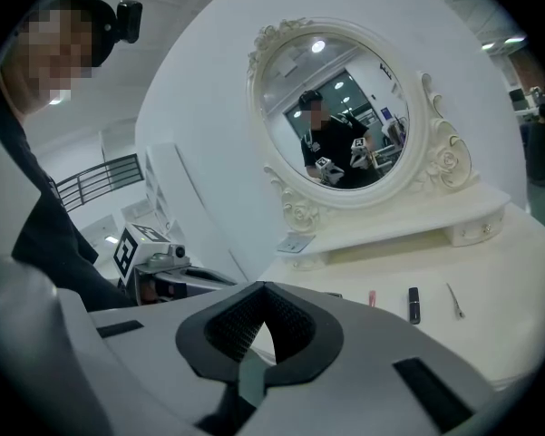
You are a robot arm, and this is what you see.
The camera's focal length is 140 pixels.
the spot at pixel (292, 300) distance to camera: 75 mm
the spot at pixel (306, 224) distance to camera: 540 mm
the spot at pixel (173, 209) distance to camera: 860 mm
